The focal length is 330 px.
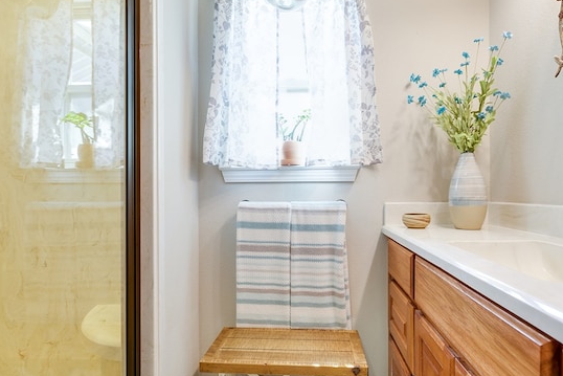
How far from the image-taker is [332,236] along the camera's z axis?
1.53m

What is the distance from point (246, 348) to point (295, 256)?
436 mm

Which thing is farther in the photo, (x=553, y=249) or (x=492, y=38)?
(x=492, y=38)

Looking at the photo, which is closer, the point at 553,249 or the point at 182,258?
the point at 553,249

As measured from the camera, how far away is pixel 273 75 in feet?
5.17

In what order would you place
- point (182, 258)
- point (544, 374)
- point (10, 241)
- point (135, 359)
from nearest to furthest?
1. point (544, 374)
2. point (10, 241)
3. point (135, 359)
4. point (182, 258)

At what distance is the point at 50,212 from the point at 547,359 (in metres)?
1.14

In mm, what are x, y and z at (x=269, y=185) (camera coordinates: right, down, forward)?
(-57, -11, 1664)

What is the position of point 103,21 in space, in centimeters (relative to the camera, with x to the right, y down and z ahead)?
(-58, -54, 110)

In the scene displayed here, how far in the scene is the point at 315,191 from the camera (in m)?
1.63

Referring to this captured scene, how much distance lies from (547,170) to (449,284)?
0.76 metres

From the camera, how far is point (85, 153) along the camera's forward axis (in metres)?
1.04

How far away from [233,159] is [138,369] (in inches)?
35.7

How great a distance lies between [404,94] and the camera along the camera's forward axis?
63.2 inches

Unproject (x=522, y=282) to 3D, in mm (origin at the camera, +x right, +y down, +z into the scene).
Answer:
(423, 165, 554)

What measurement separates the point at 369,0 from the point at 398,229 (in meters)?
1.14

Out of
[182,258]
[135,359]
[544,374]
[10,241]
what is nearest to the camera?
[544,374]

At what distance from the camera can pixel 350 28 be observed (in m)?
1.52

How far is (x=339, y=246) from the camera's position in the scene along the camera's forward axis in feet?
4.98

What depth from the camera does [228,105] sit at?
62.3 inches

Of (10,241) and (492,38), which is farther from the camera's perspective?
(492,38)

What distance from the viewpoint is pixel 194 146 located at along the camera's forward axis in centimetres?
166

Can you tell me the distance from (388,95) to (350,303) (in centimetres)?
104
